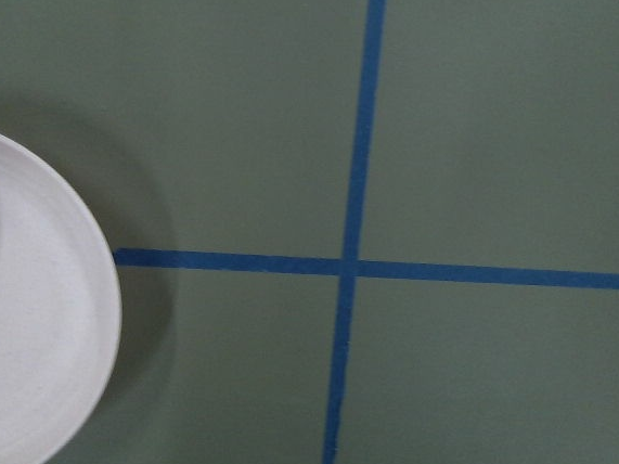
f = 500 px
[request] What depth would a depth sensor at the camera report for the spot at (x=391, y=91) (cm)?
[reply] It's about 29.0cm away.
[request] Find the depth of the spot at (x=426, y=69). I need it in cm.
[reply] It's about 29.2cm away.
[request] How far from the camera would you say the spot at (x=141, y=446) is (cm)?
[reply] That's 29.2cm.
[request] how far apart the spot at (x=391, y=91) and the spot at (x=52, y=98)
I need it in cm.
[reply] Just about 18.6cm.
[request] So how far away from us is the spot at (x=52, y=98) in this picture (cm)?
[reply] Estimated at 26.8cm.
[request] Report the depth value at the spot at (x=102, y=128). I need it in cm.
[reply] Looks like 27.3cm.
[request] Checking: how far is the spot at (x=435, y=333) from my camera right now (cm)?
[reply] Depth: 31.0cm.
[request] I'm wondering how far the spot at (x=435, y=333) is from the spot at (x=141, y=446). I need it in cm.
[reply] They're about 18.8cm apart.
